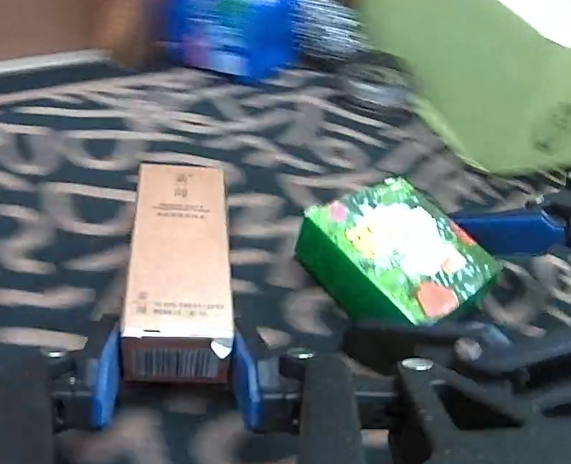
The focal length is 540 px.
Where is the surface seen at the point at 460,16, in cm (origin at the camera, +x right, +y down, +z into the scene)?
(10.2, -11.6, 27.3)

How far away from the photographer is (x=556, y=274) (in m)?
0.24

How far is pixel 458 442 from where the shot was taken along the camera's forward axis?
0.07 m

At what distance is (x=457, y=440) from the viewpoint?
0.234 feet

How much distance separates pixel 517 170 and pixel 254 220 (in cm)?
17.0

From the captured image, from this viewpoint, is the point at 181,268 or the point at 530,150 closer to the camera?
the point at 181,268

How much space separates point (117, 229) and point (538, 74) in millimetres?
211

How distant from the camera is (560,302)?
0.23 meters

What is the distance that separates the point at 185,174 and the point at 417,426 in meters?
0.13

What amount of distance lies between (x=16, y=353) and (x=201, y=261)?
66 mm

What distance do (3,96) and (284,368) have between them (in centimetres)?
22.1

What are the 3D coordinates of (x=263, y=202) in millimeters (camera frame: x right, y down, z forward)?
(-9, -13, 229)

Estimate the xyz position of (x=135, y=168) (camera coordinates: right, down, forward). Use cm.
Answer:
(-6.5, -2.7, 22.6)

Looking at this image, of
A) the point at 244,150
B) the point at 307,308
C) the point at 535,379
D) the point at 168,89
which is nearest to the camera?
the point at 535,379

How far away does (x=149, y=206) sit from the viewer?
16.7cm

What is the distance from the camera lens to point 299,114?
0.939ft

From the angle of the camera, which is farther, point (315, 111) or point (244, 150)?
point (315, 111)

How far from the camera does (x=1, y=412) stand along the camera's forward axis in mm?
74

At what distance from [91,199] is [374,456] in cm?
14.4

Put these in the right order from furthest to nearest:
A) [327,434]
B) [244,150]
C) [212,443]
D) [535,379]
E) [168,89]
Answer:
[168,89] > [244,150] > [212,443] > [535,379] > [327,434]

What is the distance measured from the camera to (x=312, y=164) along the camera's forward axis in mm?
256

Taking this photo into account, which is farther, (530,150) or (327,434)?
(530,150)

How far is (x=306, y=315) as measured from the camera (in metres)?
0.19
